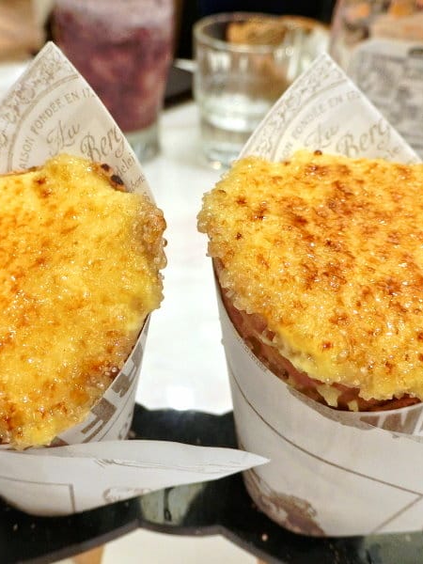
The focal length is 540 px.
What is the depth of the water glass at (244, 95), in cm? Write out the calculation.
Endpoints: (321, 23), (207, 161)
Real size: about 13.0 cm
Size in the image = sqrt((321 - 207)^2 + (161 - 23)^2) = 179 px
Depth = focal length * real size / size in the image = 540 * 13.0 / 179 = 39.2 cm
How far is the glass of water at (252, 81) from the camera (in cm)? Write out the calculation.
Endpoints: (322, 24), (209, 162)
Real size: about 12.9 cm
Size in the image = sqrt((322 - 209)^2 + (162 - 24)^2) = 178 px
Depth = focal length * real size / size in the image = 540 * 12.9 / 178 = 39.1 cm
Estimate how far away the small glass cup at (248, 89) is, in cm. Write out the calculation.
Endpoints: (323, 24), (209, 162)
Real size: about 13.0 cm
Size in the image = sqrt((323 - 209)^2 + (162 - 24)^2) = 179 px
Depth = focal length * real size / size in the image = 540 * 13.0 / 179 = 39.2 cm
